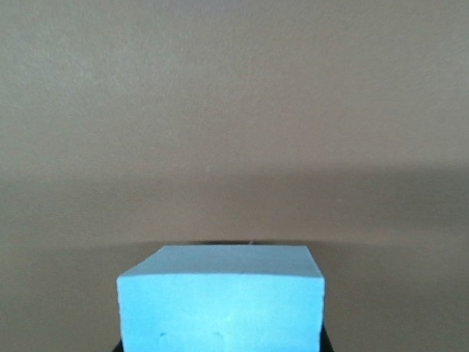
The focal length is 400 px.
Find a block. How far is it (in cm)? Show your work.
Pixel: (220, 321)
Edge pixels: (122, 340), (319, 340)
Span in the image = 319 - 122 = 197 px
Actual span ~ 5.9 cm
Distance = focal length * actual span / span in the image = 400 * 5.9 / 197 = 12.0 cm
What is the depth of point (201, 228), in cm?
19.7
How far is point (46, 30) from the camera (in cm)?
18.4
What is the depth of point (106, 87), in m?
0.187
